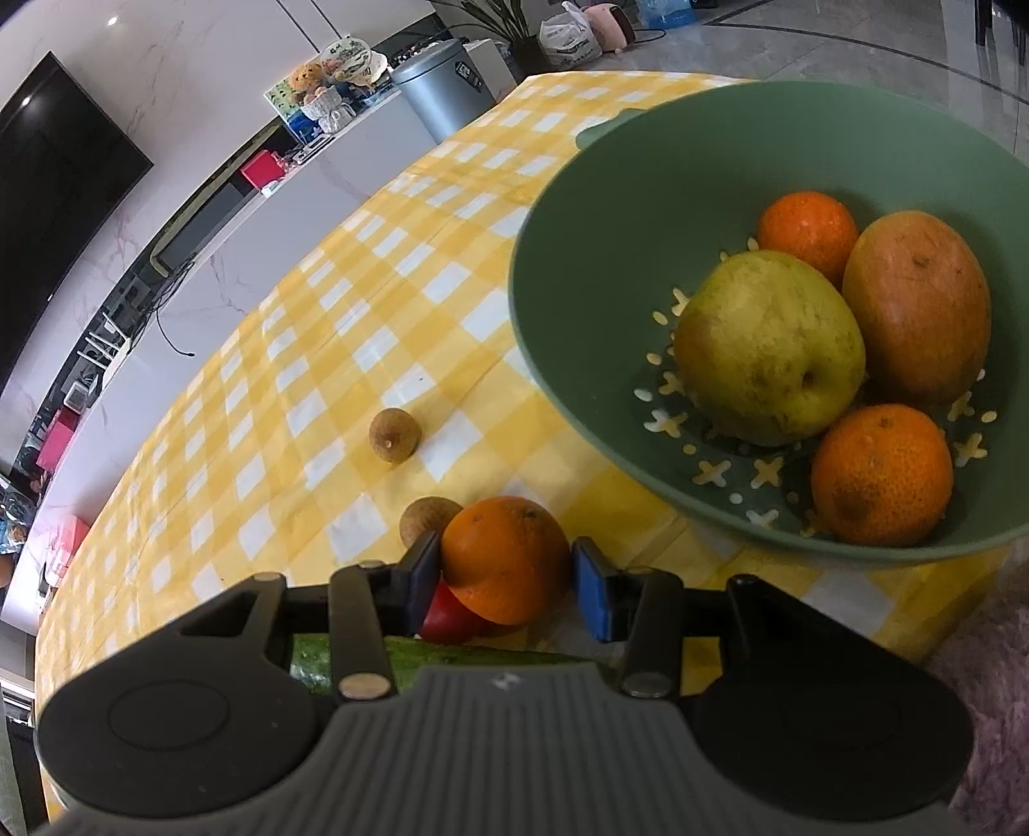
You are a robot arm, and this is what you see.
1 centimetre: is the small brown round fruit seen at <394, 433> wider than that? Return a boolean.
True
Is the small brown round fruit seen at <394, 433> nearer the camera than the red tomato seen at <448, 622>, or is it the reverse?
The red tomato is the nearer one.
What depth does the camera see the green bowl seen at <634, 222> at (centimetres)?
I'd estimate 17.5 centimetres.
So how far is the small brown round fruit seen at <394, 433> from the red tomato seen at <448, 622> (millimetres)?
Around 99 millimetres.
